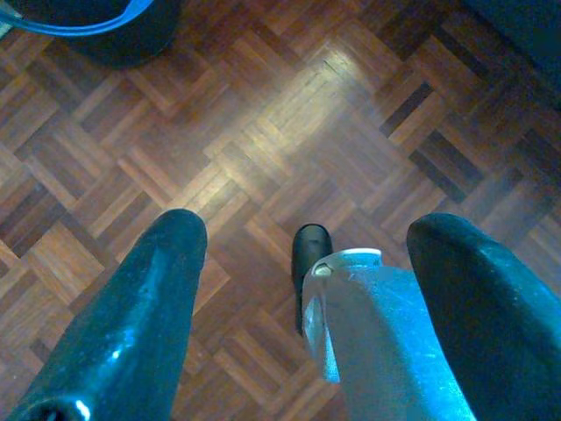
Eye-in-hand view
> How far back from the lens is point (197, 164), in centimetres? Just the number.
64.0
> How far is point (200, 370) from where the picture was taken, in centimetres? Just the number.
62.0
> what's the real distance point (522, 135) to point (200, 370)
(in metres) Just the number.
0.714
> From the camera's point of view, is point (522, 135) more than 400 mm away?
yes
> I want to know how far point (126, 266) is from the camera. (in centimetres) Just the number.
6.8
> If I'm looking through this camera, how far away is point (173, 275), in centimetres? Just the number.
6.9
